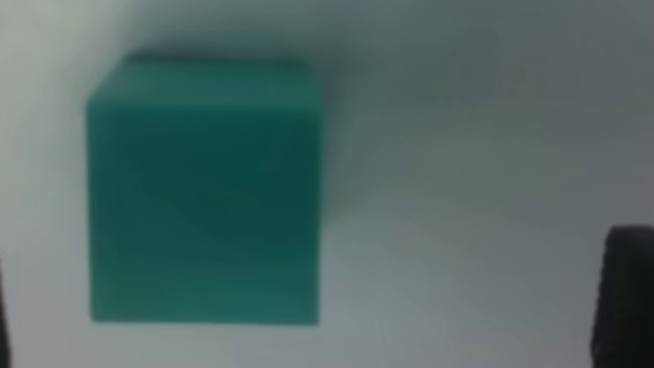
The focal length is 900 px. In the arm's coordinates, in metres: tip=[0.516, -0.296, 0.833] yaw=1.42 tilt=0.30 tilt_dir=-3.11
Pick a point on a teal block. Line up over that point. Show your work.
Teal block: at (206, 189)
Going straight down, the gripper lands at: (279, 209)
Gap right in the picture ≈ -0.013 m
Gap up in the picture ≈ 0.003 m
Picture right, in the arm's axes = (cos(yaw), sin(yaw)) = (cos(1.42), sin(1.42)) = (0.150, 0.989)
Picture up, in the arm's axes = (-sin(yaw), cos(yaw)) = (-0.989, 0.150)
Move = gap right × picture right + gap up × picture up = -0.013 × (0.150, 0.989) + 0.003 × (-0.989, 0.150) = (-0.005, -0.012) m
Target = tip + move = (0.516, -0.296) + (-0.005, -0.012) = (0.511, -0.308) m
Length of the move = √((-0.005)² + (-0.012)²) = 0.013 m
Lined up before the move (within 0.02 m)? 0.013 < 0.02, so yes
